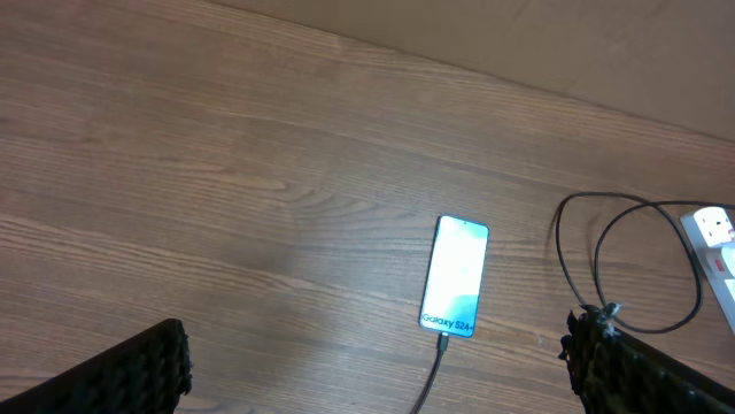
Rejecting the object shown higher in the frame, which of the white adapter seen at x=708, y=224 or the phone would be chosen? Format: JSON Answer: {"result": "the phone"}
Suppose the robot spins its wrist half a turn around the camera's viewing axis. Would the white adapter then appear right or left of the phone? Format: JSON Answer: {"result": "left"}
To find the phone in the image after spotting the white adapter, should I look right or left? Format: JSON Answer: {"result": "left"}
